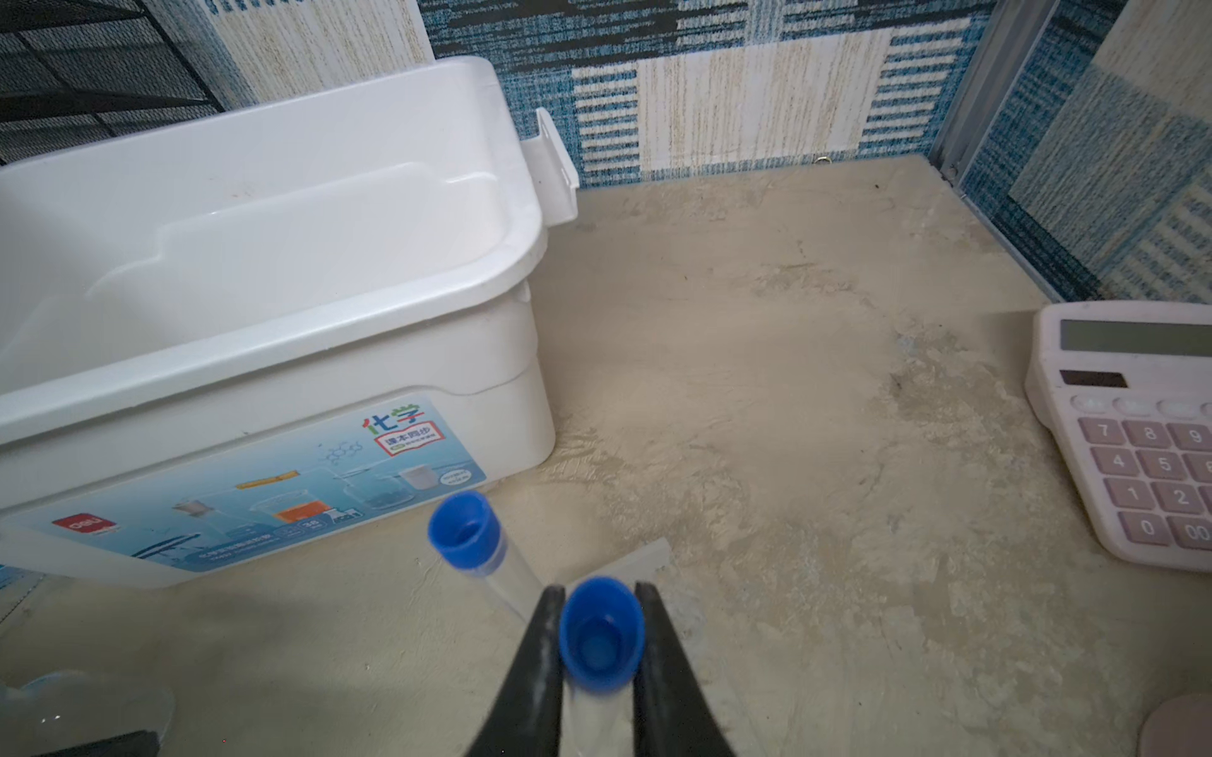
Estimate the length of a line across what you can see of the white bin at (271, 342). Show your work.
Real span ~ 26.1 cm
Edge pixels: (227, 114), (327, 534)
Apparent span = sqrt((327 - 227)**2 + (534 - 114)**2) = 432 px
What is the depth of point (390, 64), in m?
0.453
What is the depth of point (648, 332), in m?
0.357
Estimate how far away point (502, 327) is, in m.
0.181
